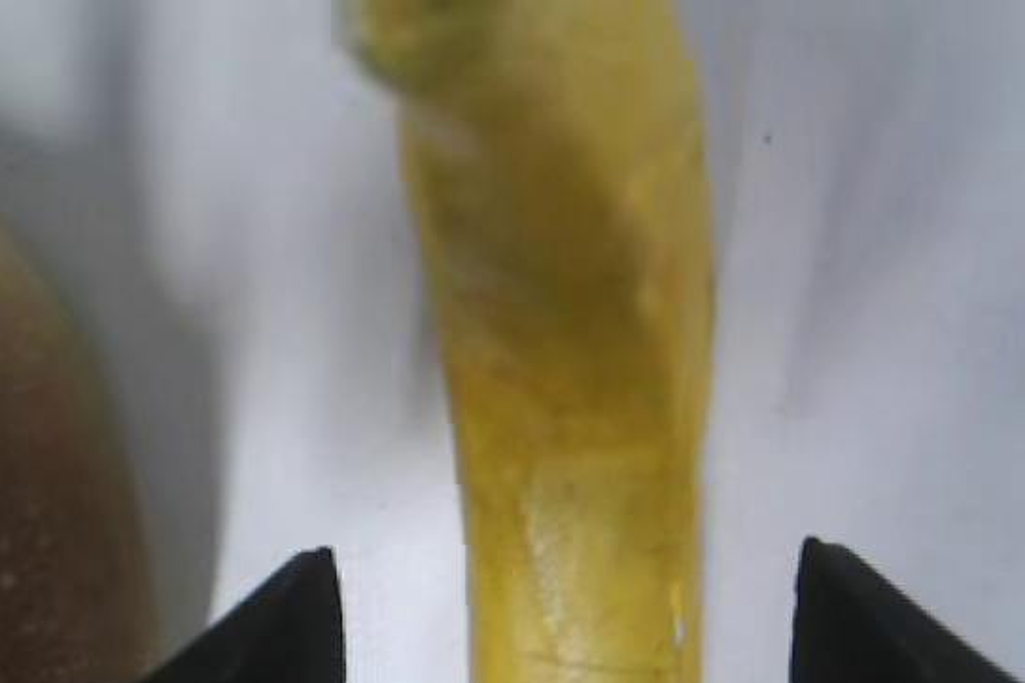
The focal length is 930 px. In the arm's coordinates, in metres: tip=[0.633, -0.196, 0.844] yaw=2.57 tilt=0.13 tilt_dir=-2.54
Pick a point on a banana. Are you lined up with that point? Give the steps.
Banana: pixel (573, 473)
Where the gripper would land: (561, 562)
Gap right in the image ~ 0.002 m
Gap up in the image ~ 0.015 m
Image right, in the arm's axes = (cos(yaw), sin(yaw)) = (cos(2.57), sin(2.57)) = (-0.841, 0.541)
Image up, in the arm's axes = (-sin(yaw), cos(yaw)) = (-0.541, -0.841)
Move = gap right * image right + gap up * image up = 0.002 * (-0.841, 0.541) + 0.015 * (-0.541, -0.841) = (-0.010, -0.012) m
New position = tip + move = (0.633, -0.196) + (-0.010, -0.012) = (0.623, -0.208) m
Length of the move = sqrt((-0.010)**2 + (-0.012)**2) = 0.016 m
Lined up (within 0.02 m)? 0.016 < 0.02, so yes
